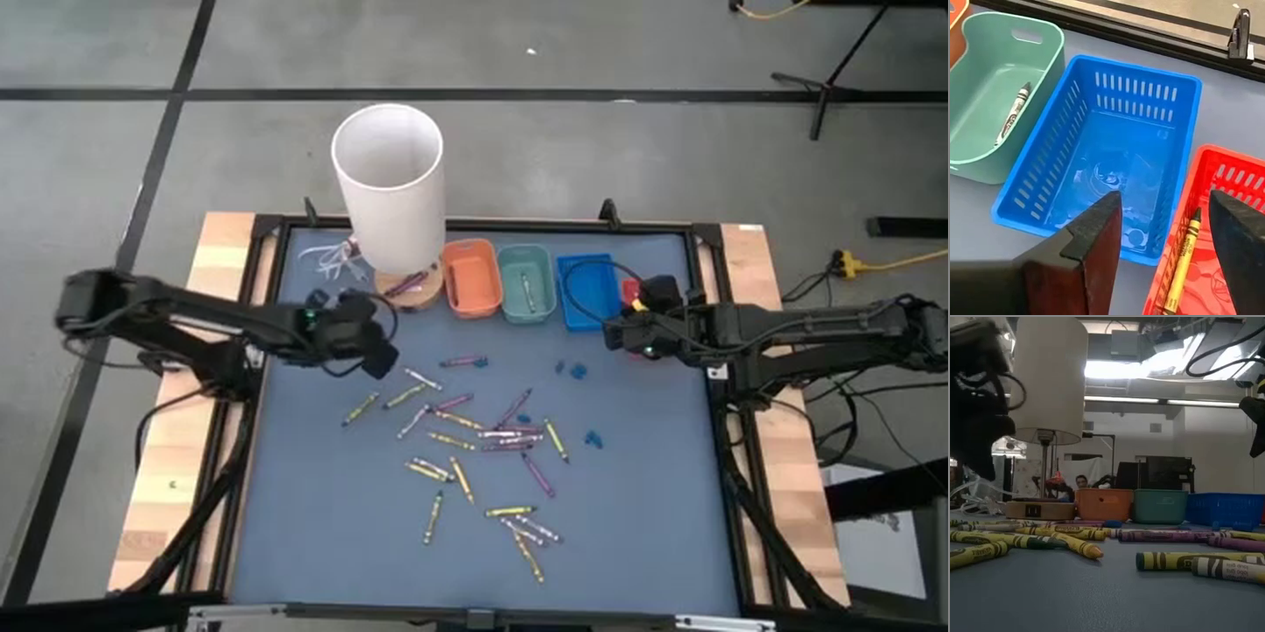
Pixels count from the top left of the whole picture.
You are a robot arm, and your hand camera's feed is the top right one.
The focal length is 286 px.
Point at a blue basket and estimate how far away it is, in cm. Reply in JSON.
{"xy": [1103, 150], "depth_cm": 26.2}
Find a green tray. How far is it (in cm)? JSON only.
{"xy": [977, 96], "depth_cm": 28.4}
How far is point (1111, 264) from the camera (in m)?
0.09
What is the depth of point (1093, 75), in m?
0.25
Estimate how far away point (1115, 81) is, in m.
0.25
